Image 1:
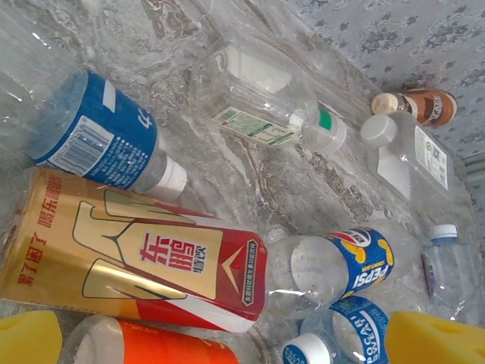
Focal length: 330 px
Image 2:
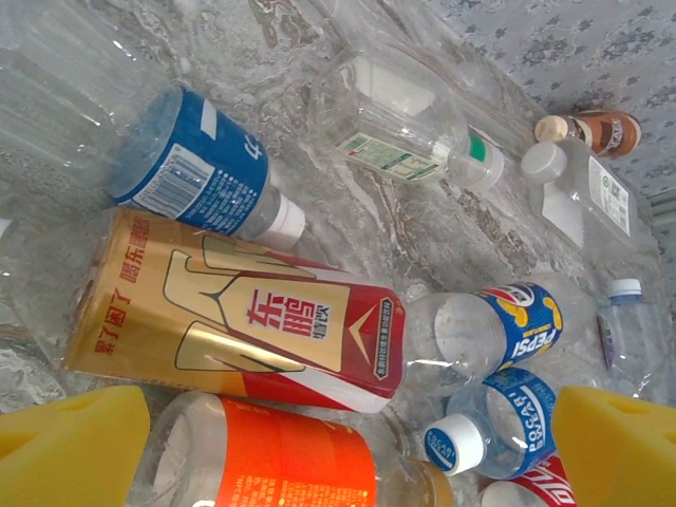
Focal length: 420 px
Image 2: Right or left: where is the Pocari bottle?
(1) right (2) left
(2) left
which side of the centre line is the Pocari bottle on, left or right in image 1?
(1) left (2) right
(1) left
